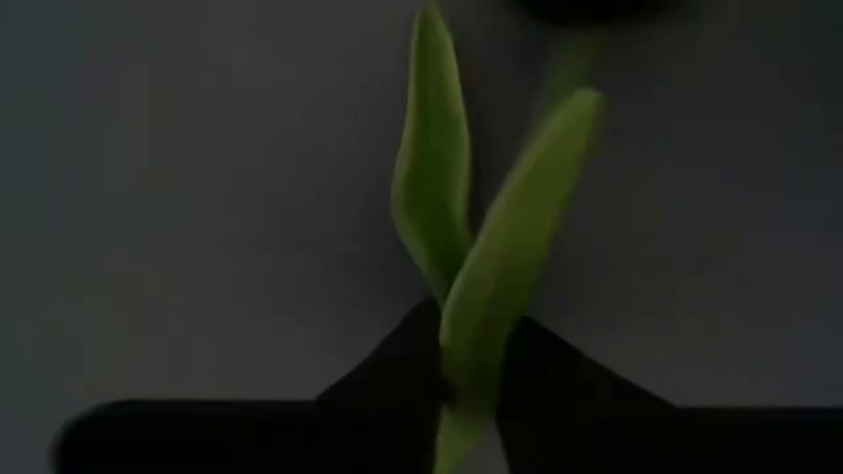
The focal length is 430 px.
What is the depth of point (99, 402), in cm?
12.6
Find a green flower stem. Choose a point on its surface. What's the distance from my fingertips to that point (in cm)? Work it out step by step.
Where the fingertips would meet: pixel (466, 311), depth ≈ 10.9 cm
Green flower stem: pixel (453, 263), depth ≈ 9.9 cm
Ahead = object depth − fingertip depth = 9.9 − 10.9 = -1.0 cm
Right of the fingertips ≈ -0.4 cm
Down from the fingertips ≈ -1.3 cm
Total distance = √(ahead² + right² + down²) = √((-1.0)² + (-0.4)² + (-1.3)²) = 1.7 cm
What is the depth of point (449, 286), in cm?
9.9
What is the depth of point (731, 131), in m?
0.10
